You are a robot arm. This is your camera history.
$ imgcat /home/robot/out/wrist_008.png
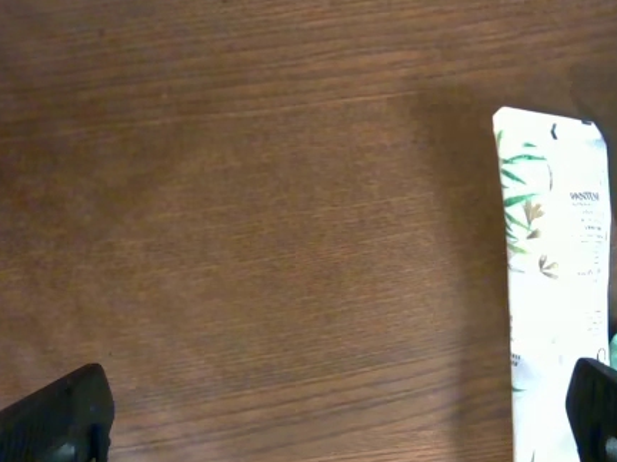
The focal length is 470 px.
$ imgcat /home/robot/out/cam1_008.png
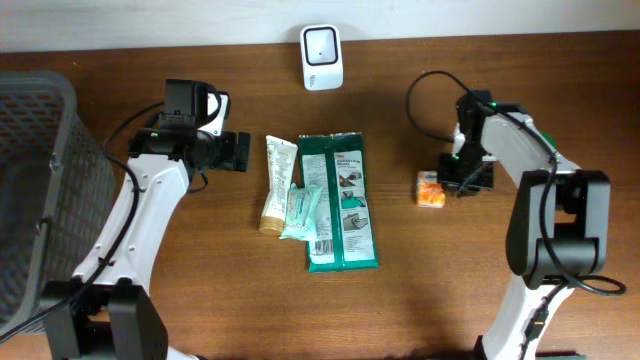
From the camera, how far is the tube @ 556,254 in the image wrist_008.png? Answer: Approximately 0.182 meters.
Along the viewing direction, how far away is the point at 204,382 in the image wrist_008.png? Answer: Approximately 0.241 meters.
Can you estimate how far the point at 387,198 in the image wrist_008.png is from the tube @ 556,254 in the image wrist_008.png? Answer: Approximately 0.085 meters.
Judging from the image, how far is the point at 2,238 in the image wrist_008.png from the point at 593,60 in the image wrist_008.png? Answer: Approximately 0.323 meters.
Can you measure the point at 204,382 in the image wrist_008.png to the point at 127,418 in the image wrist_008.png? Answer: Approximately 0.044 meters.
